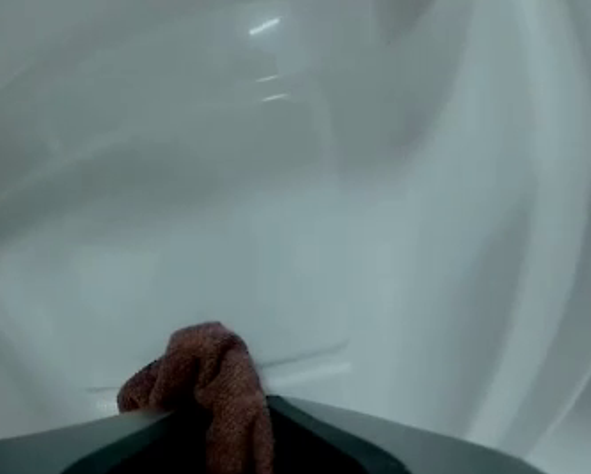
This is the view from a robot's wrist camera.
Q: Which is closer to the camera if you compare pixel (87, 444) and pixel (197, 386)? Return JSON.
A: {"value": "pixel (87, 444)"}
Q: Estimate the true distance between the cloth at (210, 395) and pixel (197, 386). Use inches. Return JSON.
A: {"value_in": 0.2}
Q: The cloth at (210, 395) — depth, in inches? Return JSON.
A: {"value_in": 2.7}
Q: What's the depth to pixel (178, 377), in inches? Return JSON.
A: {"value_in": 2.8}
Q: Work out how far pixel (361, 418) is from the camera's viewpoint. Use inches. Return JSON.
A: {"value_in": 2.5}
Q: what's the real distance pixel (220, 357) to pixel (87, 444)
Use inches. Return JSON.
A: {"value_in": 1.9}
